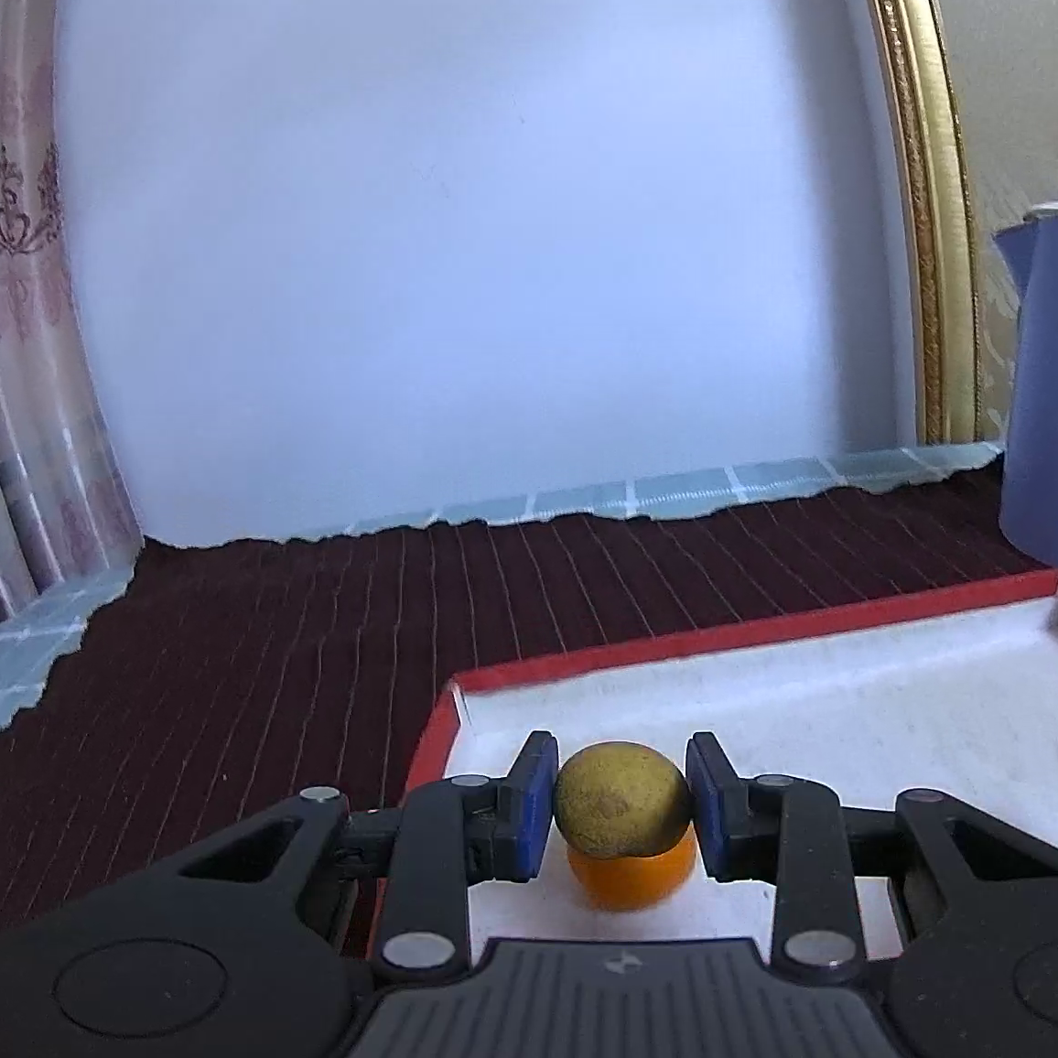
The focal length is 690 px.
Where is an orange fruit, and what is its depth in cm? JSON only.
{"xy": [630, 881], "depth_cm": 20.0}
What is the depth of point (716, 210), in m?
0.707
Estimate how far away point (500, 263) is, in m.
0.759
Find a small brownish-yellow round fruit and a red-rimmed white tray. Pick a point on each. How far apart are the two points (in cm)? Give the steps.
Small brownish-yellow round fruit: at (620, 799), depth: about 12.8 cm
Red-rimmed white tray: at (981, 692), depth: about 27.9 cm
Gap across the image: about 16.4 cm
Depth gap = 27.9 - 12.8 = 15.1 cm
Total distance = sqrt(gap across the image^2 + depth gap^2) = sqrt(16.4^2 + 15.1^2) = 22.3 cm
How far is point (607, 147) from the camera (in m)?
0.686
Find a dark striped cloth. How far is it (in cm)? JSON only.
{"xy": [243, 675], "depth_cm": 38.3}
